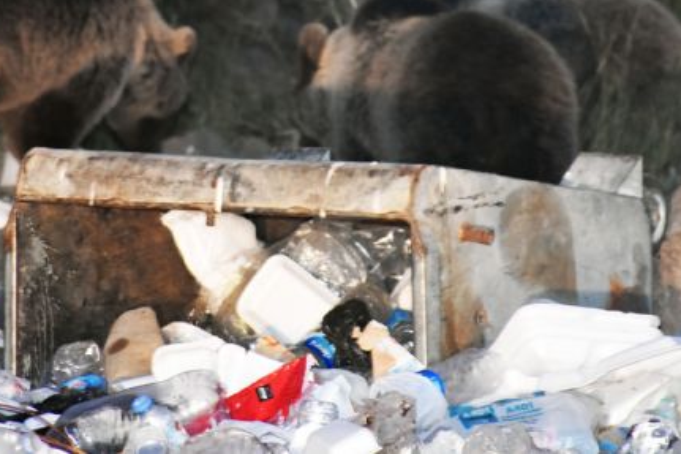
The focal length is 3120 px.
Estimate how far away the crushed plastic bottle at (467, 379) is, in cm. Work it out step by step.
Edges: (446, 392), (503, 368)
Physical size ≈ 18.7 cm
Apparent size = sqrt((503 - 446)^2 + (392 - 368)^2) = 62 px
Distance from the camera = focal length * physical size / apparent size = 3120 * 18.7 / 62 = 941.0 cm
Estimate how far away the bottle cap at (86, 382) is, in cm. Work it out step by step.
Edges: (61, 383), (105, 380)
Physical size ≈ 13.8 cm
Apparent size = sqrt((105 - 61)^2 + (383 - 380)^2) = 44 px
Distance from the camera = focal length * physical size / apparent size = 3120 * 13.8 / 44 = 978.5 cm
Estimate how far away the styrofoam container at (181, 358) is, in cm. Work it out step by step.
Edges: (150, 365), (216, 353)
Physical size ≈ 21.2 cm
Apparent size = sqrt((216 - 150)^2 + (365 - 353)^2) = 67 px
Distance from the camera = focal length * physical size / apparent size = 3120 * 21.2 / 67 = 987.2 cm
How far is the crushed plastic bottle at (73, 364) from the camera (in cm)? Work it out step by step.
Edges: (51, 362), (102, 362)
Physical size ≈ 17.6 cm
Apparent size = 102 - 51 = 51 px
Distance from the camera = focal length * physical size / apparent size = 3120 * 17.6 / 51 = 1076.7 cm
